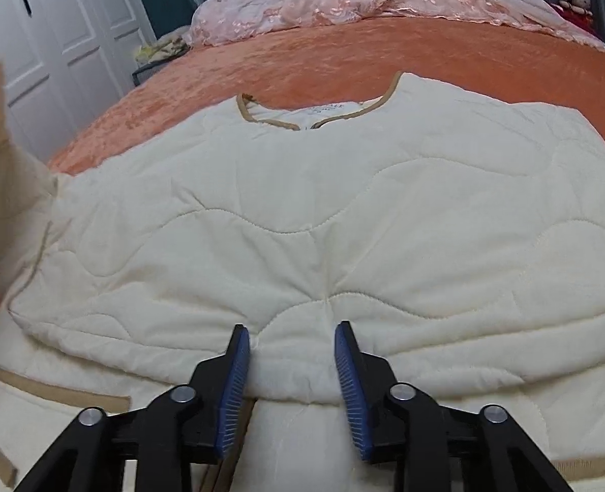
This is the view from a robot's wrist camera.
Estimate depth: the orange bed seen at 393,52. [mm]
470
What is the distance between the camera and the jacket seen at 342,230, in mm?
142
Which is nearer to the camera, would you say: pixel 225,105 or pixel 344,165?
pixel 344,165
